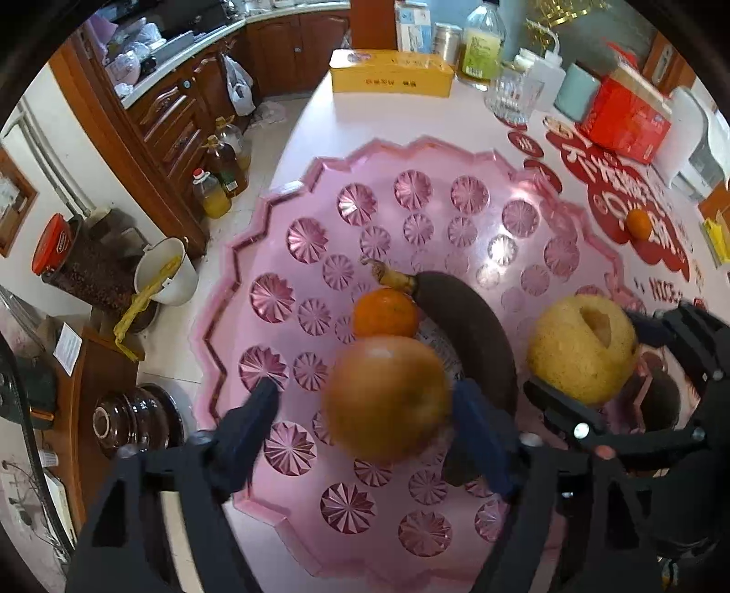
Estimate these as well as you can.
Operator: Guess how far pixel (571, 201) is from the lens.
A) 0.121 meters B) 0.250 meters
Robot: B) 0.250 meters
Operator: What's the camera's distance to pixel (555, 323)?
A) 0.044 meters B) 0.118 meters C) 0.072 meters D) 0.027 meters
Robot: B) 0.118 meters
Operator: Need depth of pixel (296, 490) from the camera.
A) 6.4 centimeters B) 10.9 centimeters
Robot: B) 10.9 centimeters
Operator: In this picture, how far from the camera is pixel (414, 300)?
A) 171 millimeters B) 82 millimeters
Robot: A) 171 millimeters
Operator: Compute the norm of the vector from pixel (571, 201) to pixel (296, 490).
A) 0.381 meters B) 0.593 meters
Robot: A) 0.381 meters
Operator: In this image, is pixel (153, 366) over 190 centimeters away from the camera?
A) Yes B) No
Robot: B) No
